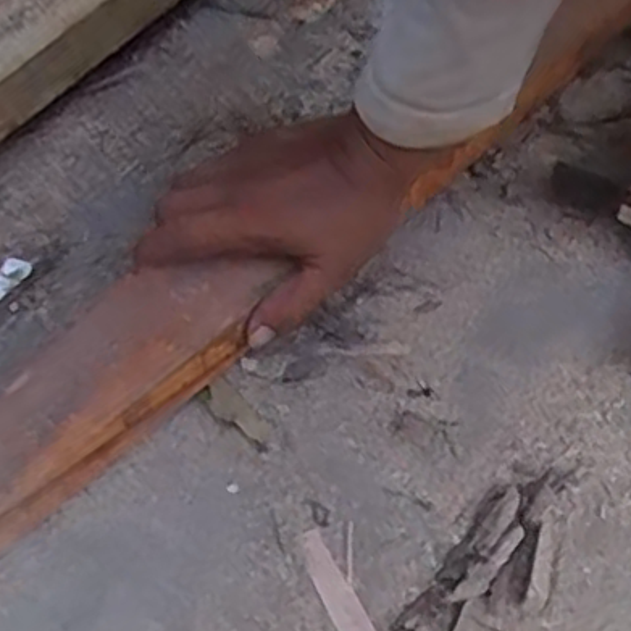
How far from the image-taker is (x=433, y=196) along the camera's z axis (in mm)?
590

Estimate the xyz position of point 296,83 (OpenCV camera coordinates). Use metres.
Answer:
(-0.013, -0.160, 0.652)

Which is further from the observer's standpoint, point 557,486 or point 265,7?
point 265,7

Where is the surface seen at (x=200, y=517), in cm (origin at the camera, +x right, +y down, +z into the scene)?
(-5.9, 10.5, 48.4)

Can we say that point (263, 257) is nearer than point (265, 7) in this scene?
Yes

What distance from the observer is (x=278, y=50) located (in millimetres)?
668

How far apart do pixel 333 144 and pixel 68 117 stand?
20.7 cm

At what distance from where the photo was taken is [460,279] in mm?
565

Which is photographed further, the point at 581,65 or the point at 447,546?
the point at 581,65

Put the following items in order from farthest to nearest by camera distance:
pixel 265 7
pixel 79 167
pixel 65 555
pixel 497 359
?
pixel 265 7
pixel 79 167
pixel 497 359
pixel 65 555

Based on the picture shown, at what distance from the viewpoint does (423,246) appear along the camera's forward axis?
0.576 metres

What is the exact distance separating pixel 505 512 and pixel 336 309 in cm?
15.5

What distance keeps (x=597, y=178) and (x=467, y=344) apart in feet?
0.491

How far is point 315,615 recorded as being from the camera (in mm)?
455

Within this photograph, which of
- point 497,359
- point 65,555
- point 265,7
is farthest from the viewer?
point 265,7

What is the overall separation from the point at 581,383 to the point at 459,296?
8.9 centimetres

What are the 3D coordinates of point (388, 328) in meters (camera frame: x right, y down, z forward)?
(0.043, 0.008, 0.544)

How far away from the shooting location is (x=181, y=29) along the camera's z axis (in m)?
0.677

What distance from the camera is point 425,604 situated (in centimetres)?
45.4

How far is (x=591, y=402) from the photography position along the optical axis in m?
0.518

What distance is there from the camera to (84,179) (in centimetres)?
60.0

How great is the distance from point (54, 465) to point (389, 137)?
0.236 metres

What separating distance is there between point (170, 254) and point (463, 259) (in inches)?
7.15
